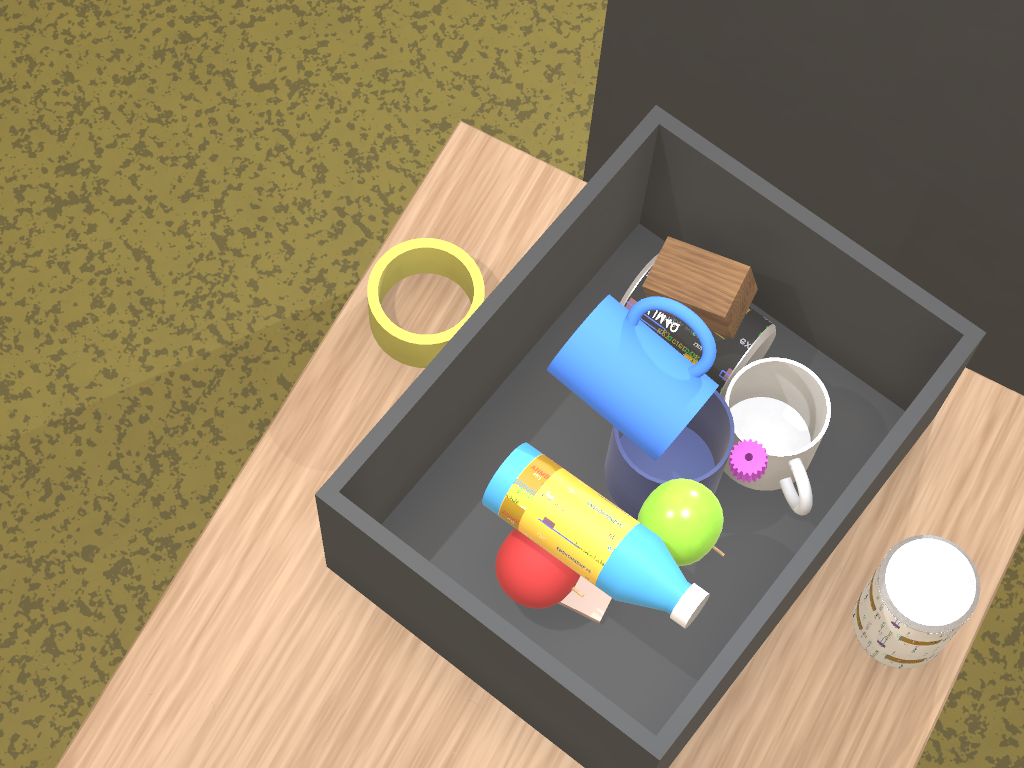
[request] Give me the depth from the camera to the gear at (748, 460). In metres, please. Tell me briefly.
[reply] It's 1.57 m away.
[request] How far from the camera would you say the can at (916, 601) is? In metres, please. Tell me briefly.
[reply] That's 1.50 m.
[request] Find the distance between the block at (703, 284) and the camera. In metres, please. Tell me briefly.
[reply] The depth is 1.58 m.
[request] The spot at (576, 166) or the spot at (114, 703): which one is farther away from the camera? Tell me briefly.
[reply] The spot at (576, 166) is further away.
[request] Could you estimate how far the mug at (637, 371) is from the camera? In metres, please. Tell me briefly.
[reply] That's 1.50 m.
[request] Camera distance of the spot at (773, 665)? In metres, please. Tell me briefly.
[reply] Maybe 1.59 m.
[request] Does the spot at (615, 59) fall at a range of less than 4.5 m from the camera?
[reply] Yes.
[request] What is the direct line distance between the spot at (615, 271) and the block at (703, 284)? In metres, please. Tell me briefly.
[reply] About 0.15 m.
